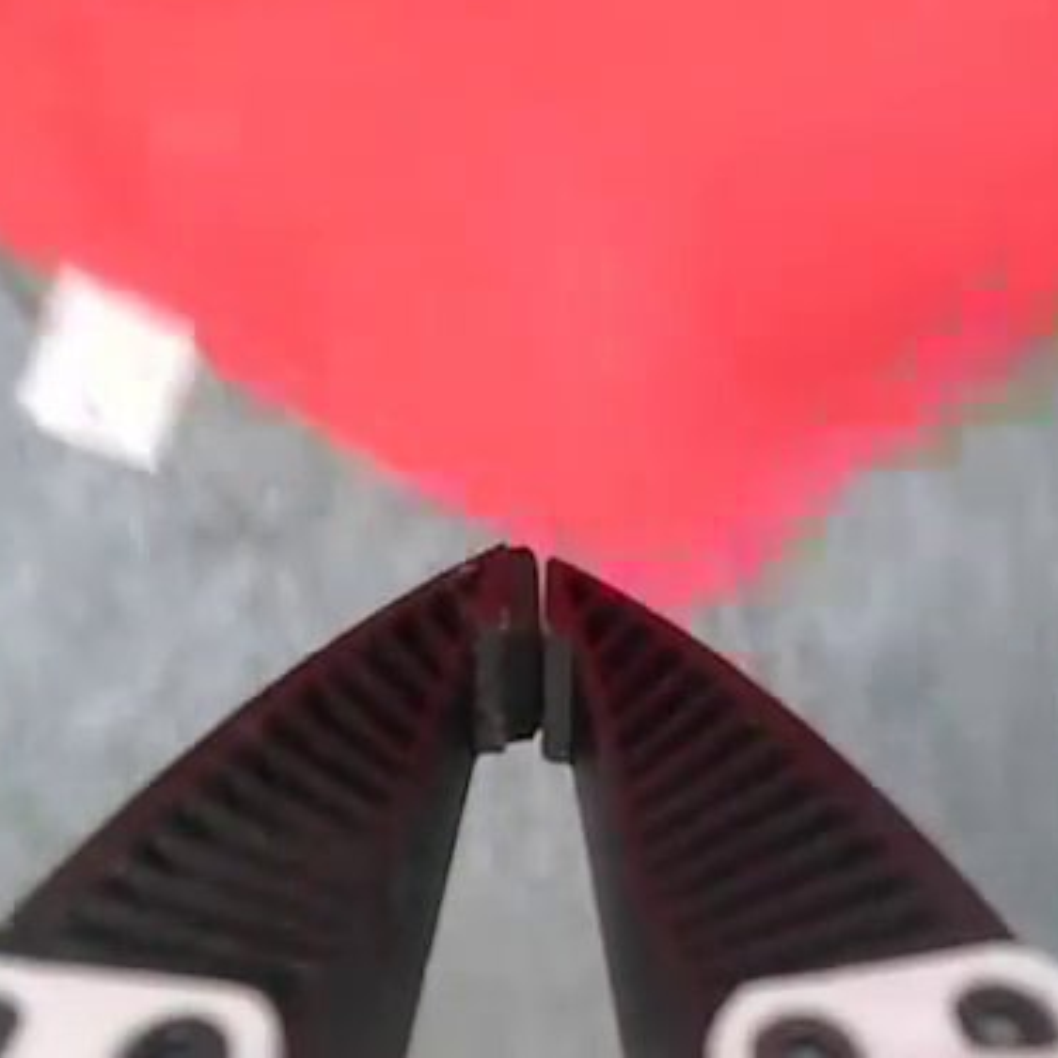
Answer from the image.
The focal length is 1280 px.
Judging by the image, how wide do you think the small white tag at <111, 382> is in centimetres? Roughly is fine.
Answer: approx. 2 cm
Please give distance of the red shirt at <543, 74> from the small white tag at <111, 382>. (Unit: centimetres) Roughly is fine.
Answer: approx. 8 cm
